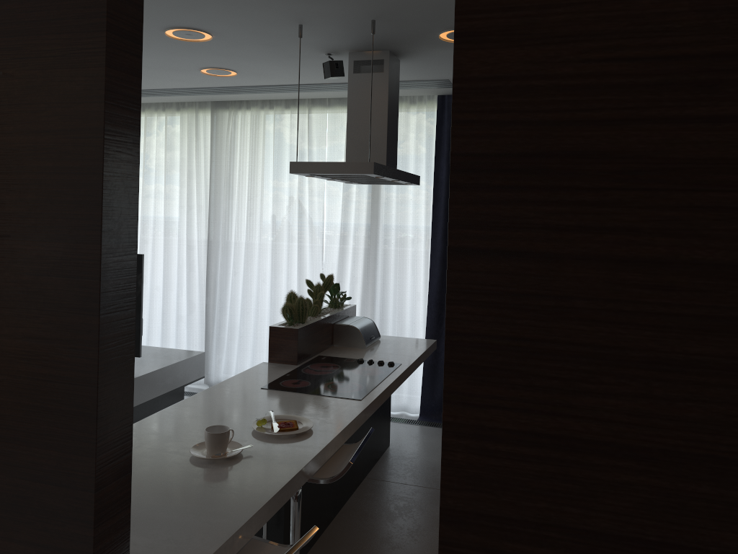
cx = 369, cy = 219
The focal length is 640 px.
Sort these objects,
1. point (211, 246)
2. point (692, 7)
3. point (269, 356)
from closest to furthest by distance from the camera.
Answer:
point (692, 7) → point (269, 356) → point (211, 246)

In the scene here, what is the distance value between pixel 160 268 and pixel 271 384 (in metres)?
3.15

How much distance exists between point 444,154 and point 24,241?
3.97 metres

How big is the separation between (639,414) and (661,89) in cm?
47

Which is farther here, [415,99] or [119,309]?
[415,99]

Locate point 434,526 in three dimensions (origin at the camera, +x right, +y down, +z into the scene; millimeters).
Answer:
(341, 1586, 3294)

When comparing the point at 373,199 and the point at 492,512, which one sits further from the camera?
the point at 373,199

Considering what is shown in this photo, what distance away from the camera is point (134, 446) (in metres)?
2.26

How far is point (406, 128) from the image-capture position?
5.12 metres

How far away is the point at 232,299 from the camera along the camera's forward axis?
559 cm

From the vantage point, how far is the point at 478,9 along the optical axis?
0.99m

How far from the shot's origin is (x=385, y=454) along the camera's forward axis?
4.26 m

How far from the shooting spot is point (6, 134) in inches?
49.7

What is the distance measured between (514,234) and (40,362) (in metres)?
0.94

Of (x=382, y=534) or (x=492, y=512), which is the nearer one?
(x=492, y=512)

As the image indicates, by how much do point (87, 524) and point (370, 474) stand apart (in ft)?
9.70

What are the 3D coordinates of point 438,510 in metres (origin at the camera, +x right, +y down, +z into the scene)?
(0.38, 1.59, 3.48)

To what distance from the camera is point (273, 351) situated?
356cm

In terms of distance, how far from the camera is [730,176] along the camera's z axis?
0.89 meters

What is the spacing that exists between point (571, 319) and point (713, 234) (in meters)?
0.23

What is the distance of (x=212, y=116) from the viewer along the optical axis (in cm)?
566

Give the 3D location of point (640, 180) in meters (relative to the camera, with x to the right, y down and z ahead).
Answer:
(0.39, -0.06, 0.92)

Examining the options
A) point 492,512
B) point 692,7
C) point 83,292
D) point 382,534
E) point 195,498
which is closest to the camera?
point 692,7
